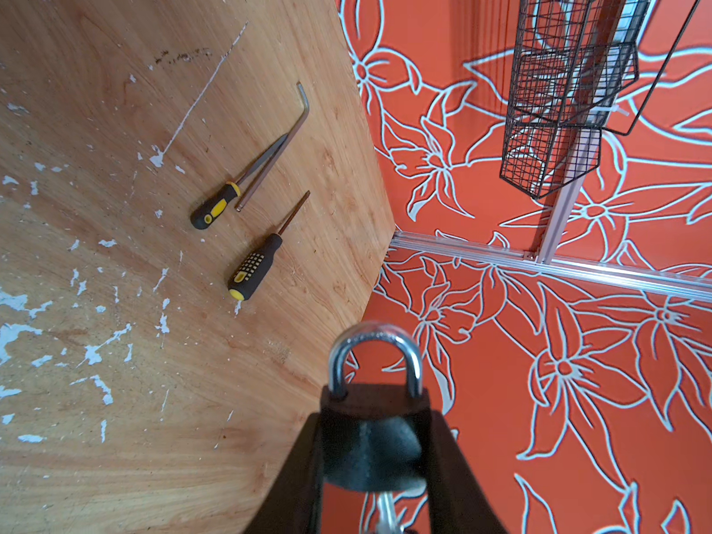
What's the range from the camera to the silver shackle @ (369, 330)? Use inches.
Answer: 3.4 in.
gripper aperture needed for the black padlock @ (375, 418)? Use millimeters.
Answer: 31 mm.
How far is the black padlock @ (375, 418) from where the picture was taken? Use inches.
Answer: 3.3 in.
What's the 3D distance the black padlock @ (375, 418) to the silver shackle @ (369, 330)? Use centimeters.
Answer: 2.3 cm.
